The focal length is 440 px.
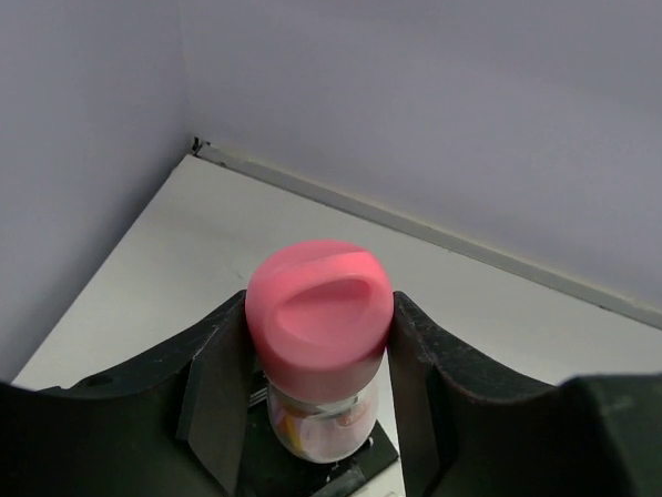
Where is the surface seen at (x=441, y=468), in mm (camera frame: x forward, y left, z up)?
(68, -18, -35)

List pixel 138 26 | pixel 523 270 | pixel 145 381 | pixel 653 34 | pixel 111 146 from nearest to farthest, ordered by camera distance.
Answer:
pixel 145 381, pixel 653 34, pixel 138 26, pixel 111 146, pixel 523 270

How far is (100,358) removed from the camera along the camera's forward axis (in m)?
0.390

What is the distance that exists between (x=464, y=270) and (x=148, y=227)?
0.368m

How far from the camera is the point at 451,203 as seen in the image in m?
0.532

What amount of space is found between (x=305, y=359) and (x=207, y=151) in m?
0.517

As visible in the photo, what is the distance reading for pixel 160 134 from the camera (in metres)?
0.505

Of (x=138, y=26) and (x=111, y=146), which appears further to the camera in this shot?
(x=111, y=146)

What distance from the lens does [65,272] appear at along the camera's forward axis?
1.388ft

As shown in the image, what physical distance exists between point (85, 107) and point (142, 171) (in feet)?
0.428

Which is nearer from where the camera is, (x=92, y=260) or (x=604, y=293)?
(x=92, y=260)

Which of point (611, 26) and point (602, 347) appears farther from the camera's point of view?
point (602, 347)

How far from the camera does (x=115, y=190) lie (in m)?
0.457

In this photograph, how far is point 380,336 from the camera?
11.6 centimetres

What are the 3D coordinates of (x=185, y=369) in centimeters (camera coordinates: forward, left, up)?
(8.2, 2.7, -2.3)

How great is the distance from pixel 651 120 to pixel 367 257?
1.320 ft

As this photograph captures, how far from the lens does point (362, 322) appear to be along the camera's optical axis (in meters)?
0.113

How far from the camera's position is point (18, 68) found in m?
0.292

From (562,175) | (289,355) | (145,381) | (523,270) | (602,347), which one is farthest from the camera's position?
(523,270)

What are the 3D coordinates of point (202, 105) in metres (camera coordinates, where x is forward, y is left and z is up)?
(0.536, 0.158, 0.175)

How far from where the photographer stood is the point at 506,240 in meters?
0.549

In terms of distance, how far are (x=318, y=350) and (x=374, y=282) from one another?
0.024 metres

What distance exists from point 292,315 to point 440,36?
0.362m
